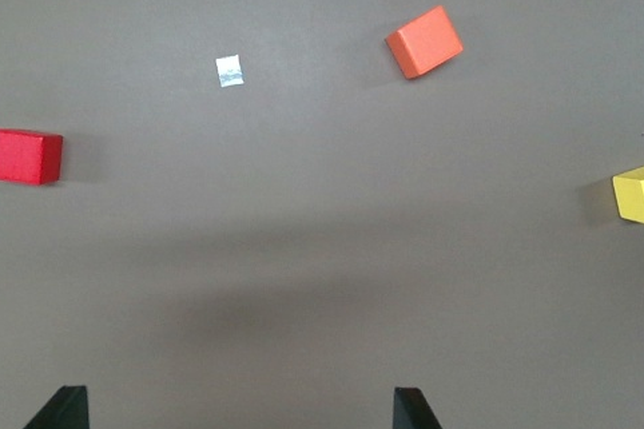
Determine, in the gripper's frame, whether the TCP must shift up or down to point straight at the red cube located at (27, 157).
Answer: up
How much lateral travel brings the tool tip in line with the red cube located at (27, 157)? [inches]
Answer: 9.4in to the left
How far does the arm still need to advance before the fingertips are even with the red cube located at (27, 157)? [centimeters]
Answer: 35.8cm
